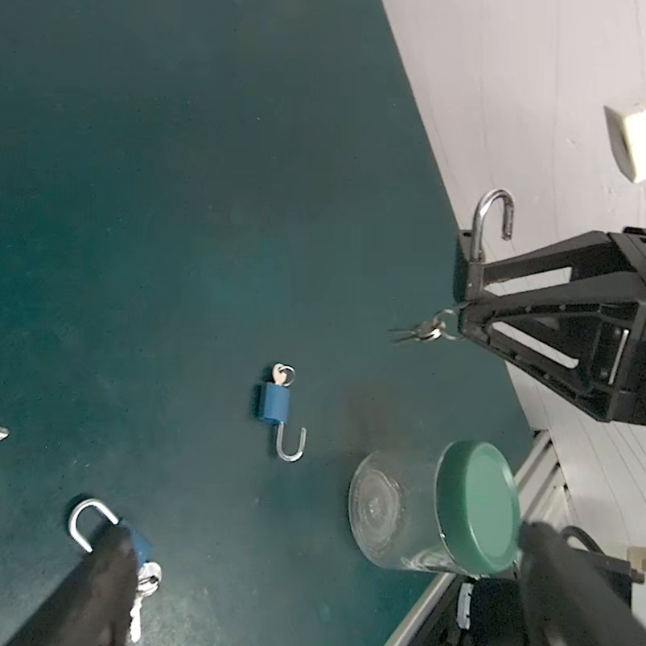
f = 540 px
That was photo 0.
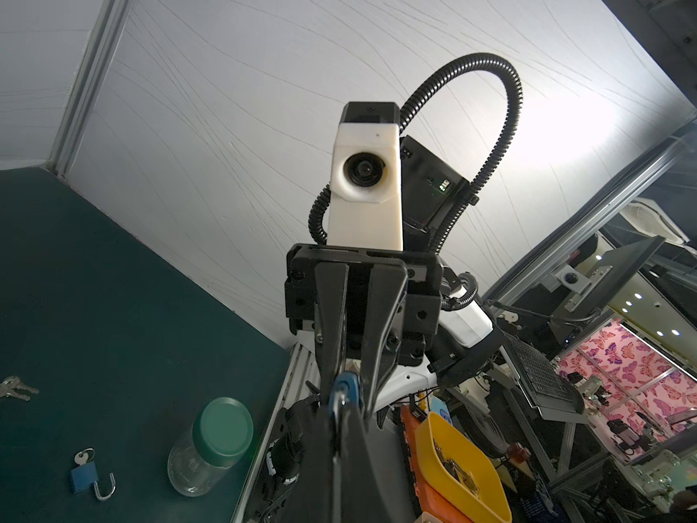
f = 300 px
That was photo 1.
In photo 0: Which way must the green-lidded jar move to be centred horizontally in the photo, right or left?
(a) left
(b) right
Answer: (a) left
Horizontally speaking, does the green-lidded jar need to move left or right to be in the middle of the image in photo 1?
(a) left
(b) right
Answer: (b) right
